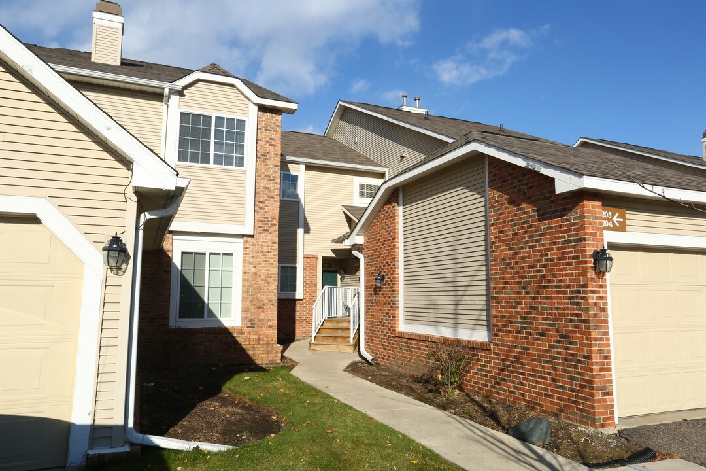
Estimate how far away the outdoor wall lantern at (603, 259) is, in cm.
658.2
